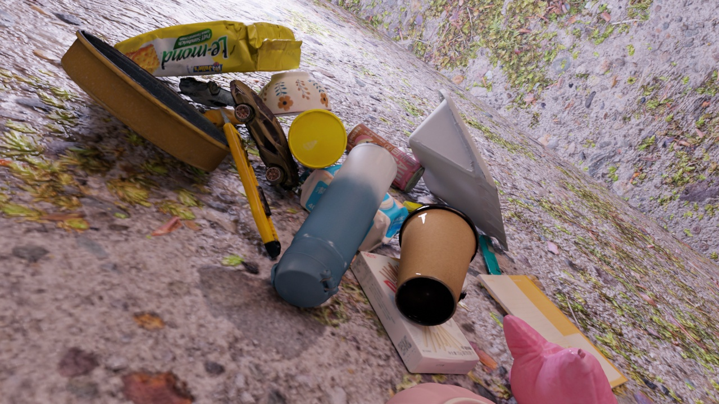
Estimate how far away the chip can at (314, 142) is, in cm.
71.7
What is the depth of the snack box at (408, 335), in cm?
56.5
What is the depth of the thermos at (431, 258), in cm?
56.1
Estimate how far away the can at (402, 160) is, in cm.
92.3
